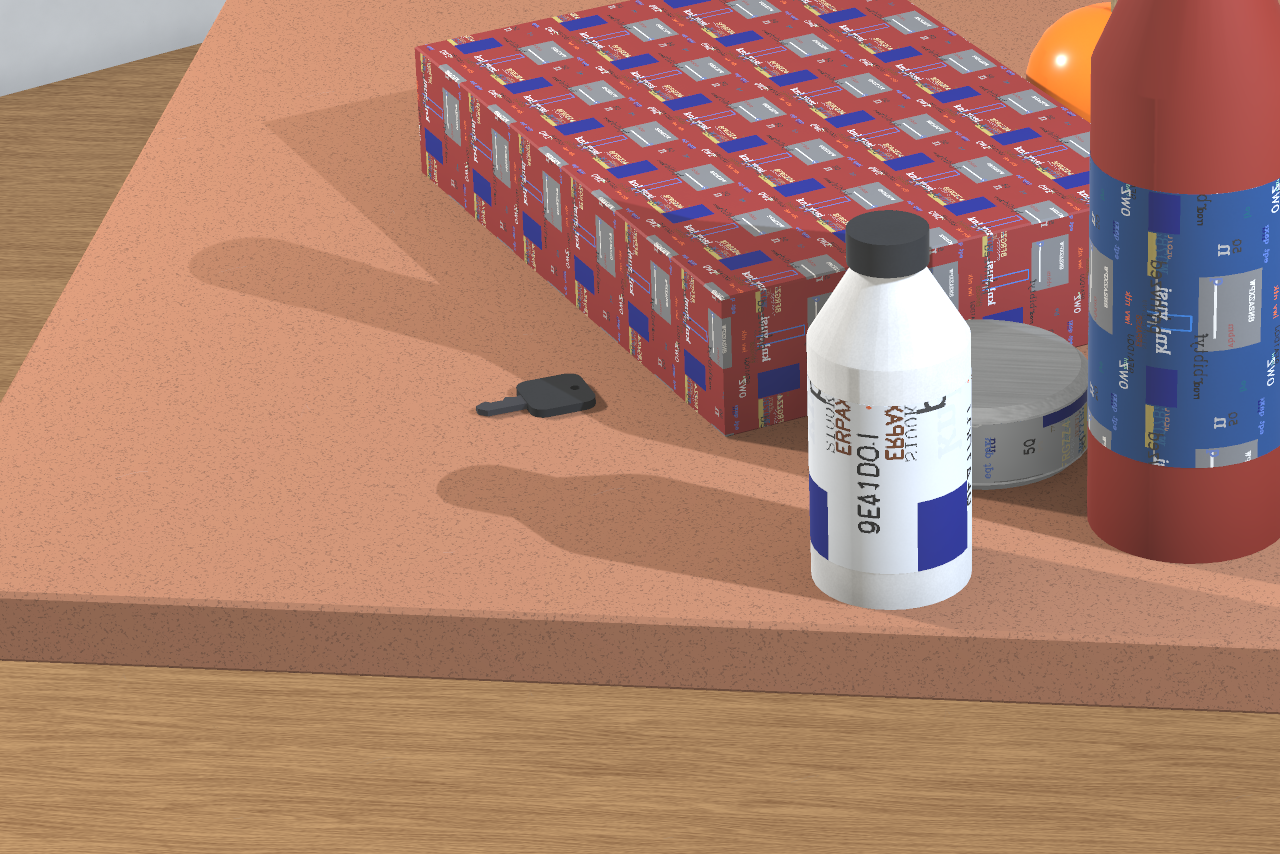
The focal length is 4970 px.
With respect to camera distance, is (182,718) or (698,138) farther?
(182,718)

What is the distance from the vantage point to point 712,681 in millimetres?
1826

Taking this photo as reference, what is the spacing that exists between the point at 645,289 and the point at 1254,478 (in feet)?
0.918

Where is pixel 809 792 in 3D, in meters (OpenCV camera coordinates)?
(0.120, 0.258, 3.517)

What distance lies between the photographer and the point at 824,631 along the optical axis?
1.809 meters

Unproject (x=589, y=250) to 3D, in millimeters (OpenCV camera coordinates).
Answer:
(-21, -72, 2026)

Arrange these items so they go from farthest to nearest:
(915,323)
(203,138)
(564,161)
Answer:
(203,138) > (564,161) > (915,323)

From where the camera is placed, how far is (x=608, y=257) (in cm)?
201.0

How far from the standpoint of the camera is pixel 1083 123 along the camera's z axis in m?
2.055

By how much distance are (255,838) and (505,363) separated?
1525mm

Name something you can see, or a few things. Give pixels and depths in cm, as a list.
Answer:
- key [545, 397]: 197.3 cm
- box [755, 175]: 201.9 cm

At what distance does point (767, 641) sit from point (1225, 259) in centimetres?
21.6

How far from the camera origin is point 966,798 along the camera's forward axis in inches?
137.89

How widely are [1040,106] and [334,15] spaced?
0.419 metres

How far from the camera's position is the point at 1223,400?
1811 mm

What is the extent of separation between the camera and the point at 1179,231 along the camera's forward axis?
1.781 metres

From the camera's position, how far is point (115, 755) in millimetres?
3594

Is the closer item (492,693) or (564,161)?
(564,161)
